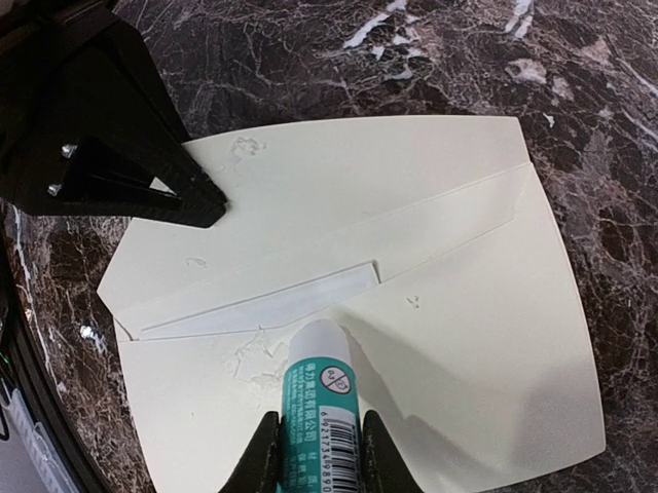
Looking at this photo, what's the depth of the spot at (425,102)? Give it in millimetres. Roughly is fine.
=> Approximately 124 mm
Depth of the spot at (553,112) from the viewer? Give it in millimetres. Roughly is fine.
=> Approximately 105 mm
What is the distance between the camera and the spot at (43,200)? Give it in millimetres. Roughly is fine.
=> Approximately 97 mm
what is distance of the spot at (571,87) to the camera
Give it in millimetres. Roughly is fine.
=> Approximately 102 mm
Is it the spot at (240,112) or the spot at (446,354) that's farther from the camera?
=> The spot at (240,112)
Tell me how far into the scene the spot at (258,231) sits, measured from the camera. Give it in millimetres. Roughly is fine.
=> Approximately 138 mm
